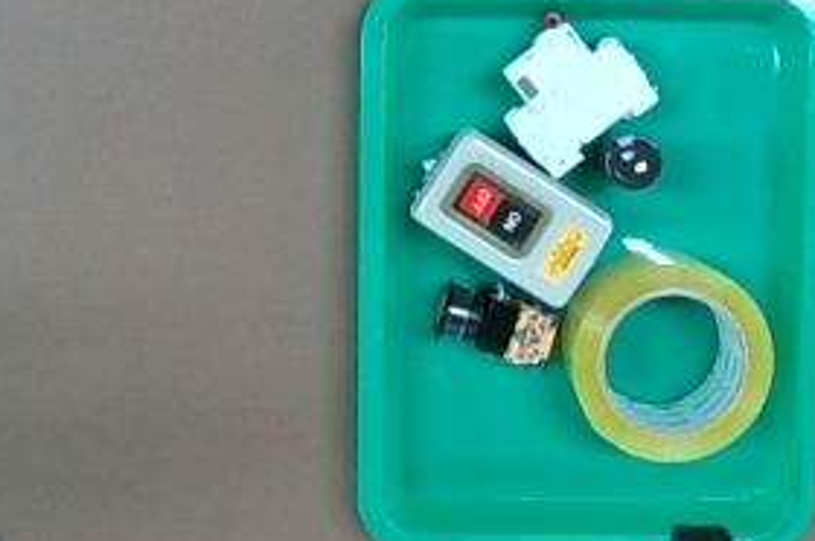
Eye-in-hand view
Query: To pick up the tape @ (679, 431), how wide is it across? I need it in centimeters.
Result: About 11.7 centimeters.
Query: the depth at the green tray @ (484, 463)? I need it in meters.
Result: 0.663 meters or so.
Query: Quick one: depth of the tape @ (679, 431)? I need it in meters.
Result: 0.622 meters from the camera.
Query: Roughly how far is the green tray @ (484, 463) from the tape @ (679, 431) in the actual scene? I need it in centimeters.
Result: Roughly 11.7 centimeters.
